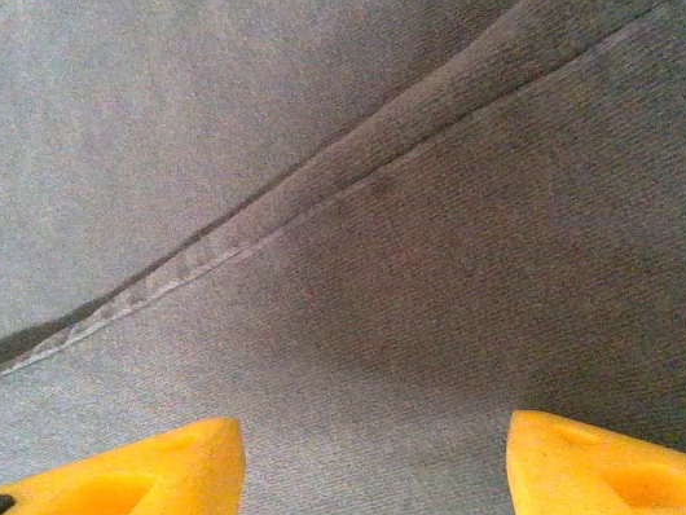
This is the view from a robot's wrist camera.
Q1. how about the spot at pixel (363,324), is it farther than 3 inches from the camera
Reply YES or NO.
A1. YES

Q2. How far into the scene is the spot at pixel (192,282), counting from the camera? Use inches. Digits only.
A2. 5.4

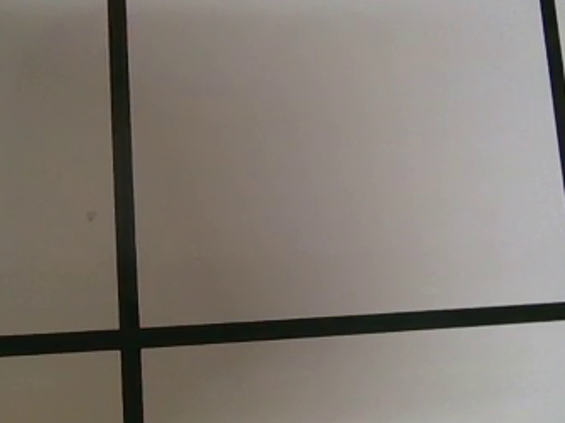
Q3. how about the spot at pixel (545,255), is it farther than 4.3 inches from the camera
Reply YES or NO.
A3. YES

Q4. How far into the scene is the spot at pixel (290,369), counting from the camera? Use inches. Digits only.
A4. 5.3

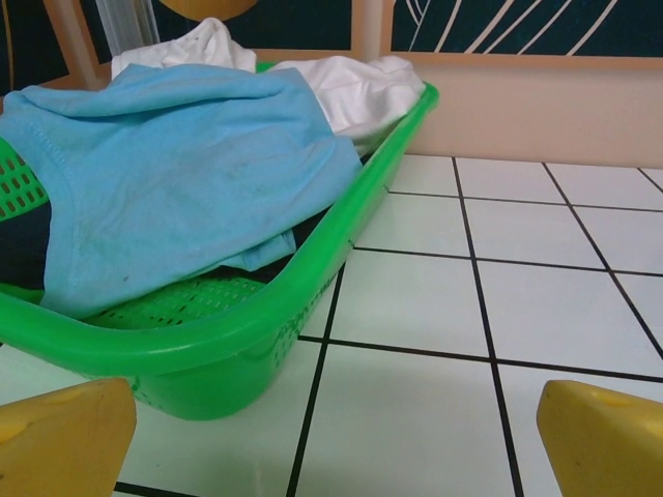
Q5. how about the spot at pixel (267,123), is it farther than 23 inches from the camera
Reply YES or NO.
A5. NO

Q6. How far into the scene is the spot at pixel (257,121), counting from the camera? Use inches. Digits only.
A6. 11.5

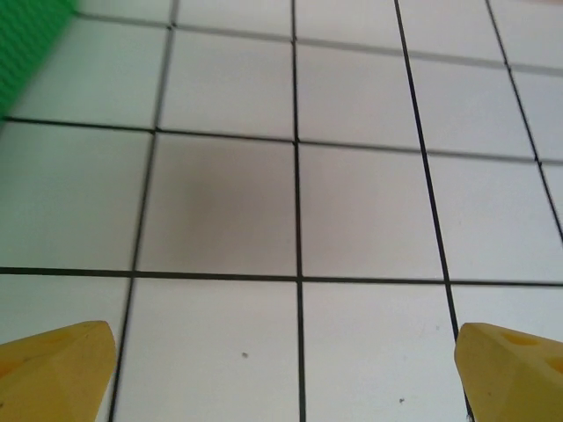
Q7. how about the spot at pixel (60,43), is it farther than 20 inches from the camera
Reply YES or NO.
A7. NO

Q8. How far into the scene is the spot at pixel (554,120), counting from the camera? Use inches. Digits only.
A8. 11.7

